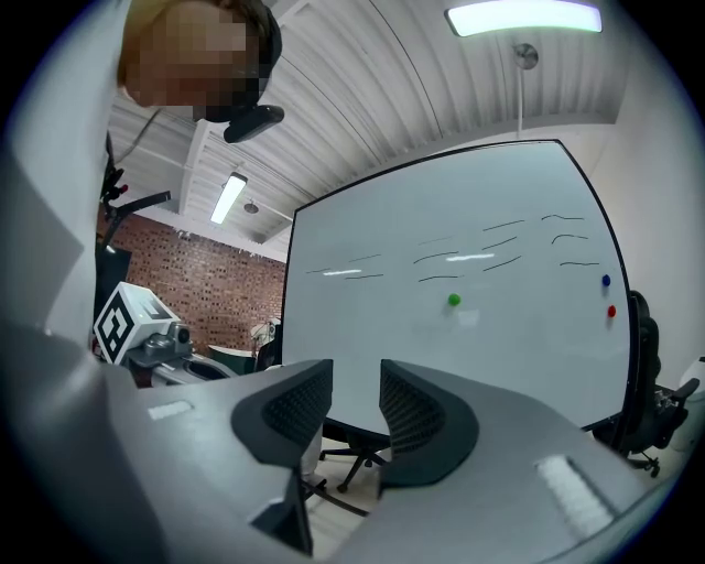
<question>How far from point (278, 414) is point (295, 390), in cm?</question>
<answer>1.5 cm</answer>
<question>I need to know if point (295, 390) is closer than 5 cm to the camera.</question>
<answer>no</answer>
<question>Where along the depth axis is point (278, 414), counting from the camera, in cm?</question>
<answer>5.4 cm</answer>
